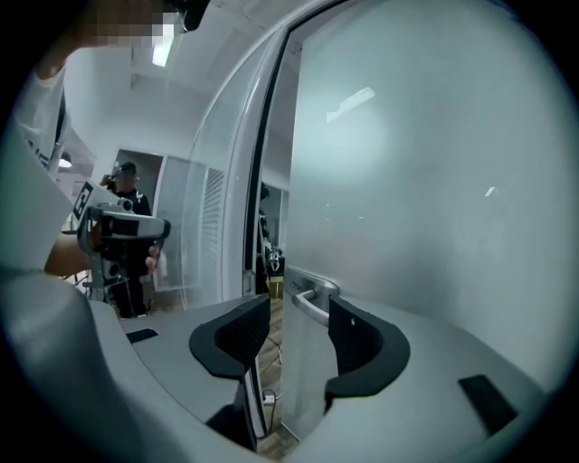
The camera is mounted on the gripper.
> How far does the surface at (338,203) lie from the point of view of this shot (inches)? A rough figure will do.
10 inches.
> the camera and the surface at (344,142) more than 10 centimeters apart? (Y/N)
Y.
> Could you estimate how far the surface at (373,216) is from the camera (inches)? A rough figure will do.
8 inches.
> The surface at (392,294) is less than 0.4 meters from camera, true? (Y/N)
Y.
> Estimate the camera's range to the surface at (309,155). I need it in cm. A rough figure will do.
32 centimeters.
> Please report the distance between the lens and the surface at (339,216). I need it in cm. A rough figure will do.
25 centimeters.
